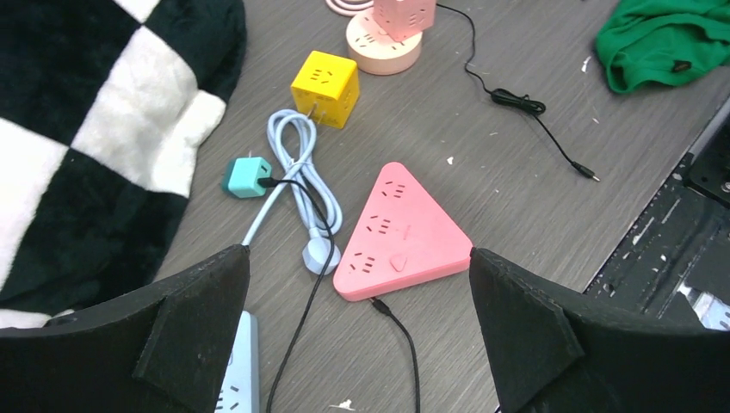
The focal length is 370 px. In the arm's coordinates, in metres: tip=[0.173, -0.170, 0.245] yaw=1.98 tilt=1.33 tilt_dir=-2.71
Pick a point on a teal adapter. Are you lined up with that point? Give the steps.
Teal adapter: pixel (247, 169)
Spot straight below the gripper: (378, 333)
Gap right in the image ≈ -0.139 m
Gap up in the image ≈ 0.166 m
Image right, in the arm's axes = (cos(yaw), sin(yaw)) = (cos(1.98), sin(1.98)) = (-0.398, 0.917)
Image up, in the arm's axes = (-sin(yaw), cos(yaw)) = (-0.917, -0.398)
Move = gap right * image right + gap up * image up = -0.139 * (-0.398, 0.917) + 0.166 * (-0.917, -0.398) = (-0.097, -0.194) m
New position = tip + move = (0.173, -0.170) + (-0.097, -0.194) = (0.076, -0.364) m
Length of the move = sqrt((-0.097)^2 + (-0.194)^2) = 0.217 m
Lined up (within 0.02 m)? 0.217 >= 0.02, so no
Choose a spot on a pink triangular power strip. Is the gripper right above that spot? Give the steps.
Pink triangular power strip: pixel (409, 247)
Spot straight below the gripper: (378, 333)
Gap right in the image ≈ 0.031 m
Gap up in the image ≈ 0.072 m
Image right, in the arm's axes = (cos(yaw), sin(yaw)) = (cos(1.98), sin(1.98)) = (-0.398, 0.917)
Image up, in the arm's axes = (-sin(yaw), cos(yaw)) = (-0.917, -0.398)
Move = gap right * image right + gap up * image up = 0.031 * (-0.398, 0.917) + 0.072 * (-0.917, -0.398) = (-0.078, 0.000) m
New position = tip + move = (0.173, -0.170) + (-0.078, 0.000) = (0.095, -0.170) m
Length of the move = sqrt((-0.078)^2 + 0.000^2) = 0.078 m
Lined up (within 0.02 m)? 0.078 >= 0.02, so no
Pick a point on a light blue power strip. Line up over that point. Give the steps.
Light blue power strip: pixel (237, 378)
Spot straight below the gripper: (378, 333)
Gap right in the image ≈ -0.124 m
Gap up in the image ≈ -0.041 m
Image right, in the arm's axes = (cos(yaw), sin(yaw)) = (cos(1.98), sin(1.98)) = (-0.398, 0.917)
Image up, in the arm's axes = (-sin(yaw), cos(yaw)) = (-0.917, -0.398)
Move = gap right * image right + gap up * image up = -0.124 * (-0.398, 0.917) + (-0.041) * (-0.917, -0.398) = (0.087, -0.097) m
New position = tip + move = (0.173, -0.170) + (0.087, -0.097) = (0.260, -0.267) m
Length of the move = sqrt(0.087^2 + (-0.097)^2) = 0.130 m
Lined up to begin with (within 0.02 m)? 0.130 >= 0.02, so no
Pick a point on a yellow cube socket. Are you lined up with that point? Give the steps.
Yellow cube socket: pixel (325, 85)
Spot straight below the gripper: (378, 333)
Gap right in the image ≈ -0.053 m
Gap up in the image ≈ 0.255 m
Image right, in the arm's axes = (cos(yaw), sin(yaw)) = (cos(1.98), sin(1.98)) = (-0.398, 0.917)
Image up, in the arm's axes = (-sin(yaw), cos(yaw)) = (-0.917, -0.398)
Move = gap right * image right + gap up * image up = -0.053 * (-0.398, 0.917) + 0.255 * (-0.917, -0.398) = (-0.213, -0.150) m
New position = tip + move = (0.173, -0.170) + (-0.213, -0.150) = (-0.040, -0.320) m
Length of the move = sqrt((-0.213)^2 + (-0.150)^2) = 0.261 m
Lined up (within 0.02 m)? 0.261 >= 0.02, so no
